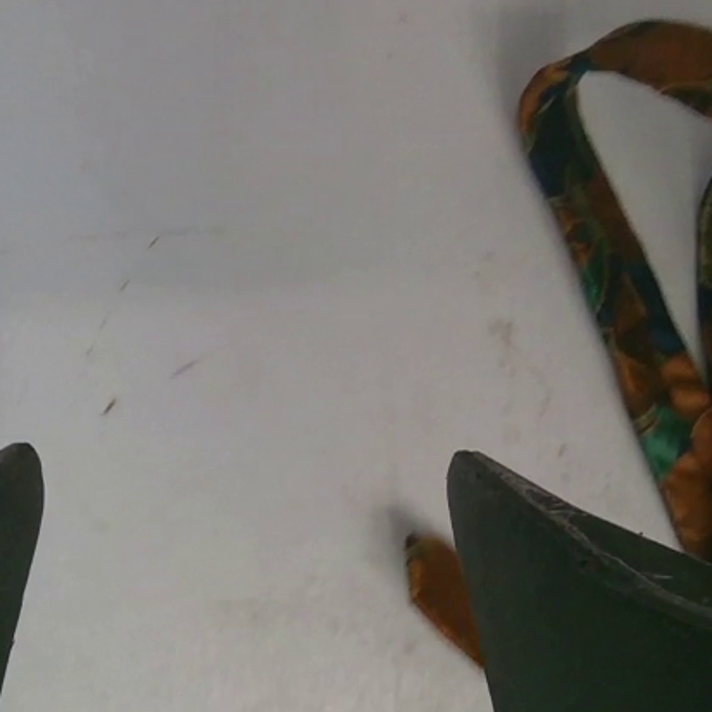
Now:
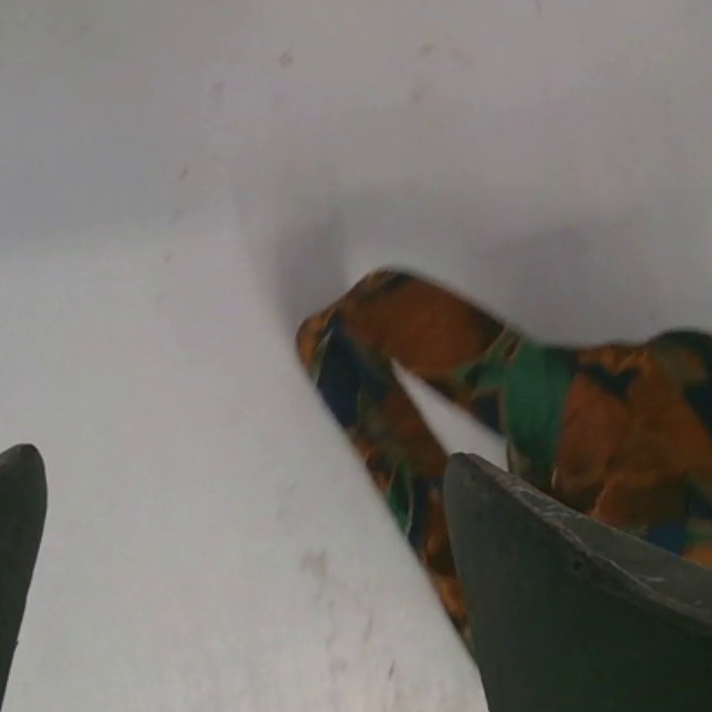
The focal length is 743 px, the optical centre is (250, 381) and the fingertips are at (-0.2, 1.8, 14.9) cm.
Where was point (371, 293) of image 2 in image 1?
[616, 38]
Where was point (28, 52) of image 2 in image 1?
out of view
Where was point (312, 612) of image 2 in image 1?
[493, 379]
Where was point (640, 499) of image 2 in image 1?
out of view
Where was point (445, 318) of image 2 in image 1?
[698, 45]
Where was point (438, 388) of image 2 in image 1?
[689, 102]
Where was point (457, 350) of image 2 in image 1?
out of view
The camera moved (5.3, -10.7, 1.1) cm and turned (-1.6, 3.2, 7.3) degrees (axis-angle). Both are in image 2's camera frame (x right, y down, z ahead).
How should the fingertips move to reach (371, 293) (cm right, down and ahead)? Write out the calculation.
Match in image 1: (616, 38)
Lens distortion: small
With the camera's turn undone = (616, 38) rotated by (1.6, -3.2, -7.3) degrees = (524, -20)
Disparity in y = -20 - 293 = -313 px
Pixels from centre = -20 - 381 = -401 px
Depth = (focal length * move down - pixels from centre * move ahead) / disparity = (743 * (-10.7) - (-401) * 1.1) / (-313) = (-7950.1 - (-441.1)) / (-313) = -7509 / (-313) = 24.0 cm
Right of the camera = (x - centre x) * depth / focal length = (371 - 250) * 24.0 / 743 = 3.9 cm
Down from the camera = (y - centre y) * depth / focal length = (293 - 381) * 24.0 / 743 = -2.8 cm
From the fingertips = (right, down, depth) - fingertips = (3.9, -2.8, 24.0) - (-0.2, 1.8, 14.9) = (4.1, -4.6, 9.1) cm
Is that point where the fingertips would close? no
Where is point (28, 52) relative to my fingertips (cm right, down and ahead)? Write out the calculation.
Match in image 1: out of view, so can't triangulate
Estimated depth ≈ 25.9 cm
Right of the camera = (x - centre x) * depth / focal length = (28 - 250) * 25.9 / 743 = -7.7 cm
Down from the camera = (y - centre y) * depth / focal length = (52 - 381) * 25.9 / 743 = -11.5 cm
From the fingertips = (right, down, depth) - fingertips = (-7.7, -11.5, 25.9) - (-0.2, 1.8, 14.9) = (-7.5, -13.3, 11.0) cm
Is that point where the fingertips would close? no
